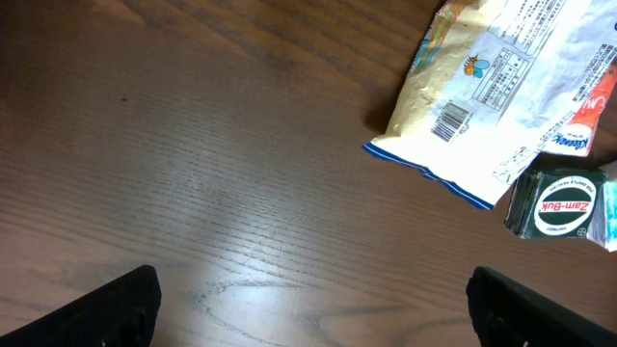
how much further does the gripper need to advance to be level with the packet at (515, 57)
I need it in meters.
0.148

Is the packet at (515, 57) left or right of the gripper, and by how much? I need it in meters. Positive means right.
0.135

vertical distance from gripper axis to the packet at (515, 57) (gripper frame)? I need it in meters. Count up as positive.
0.051

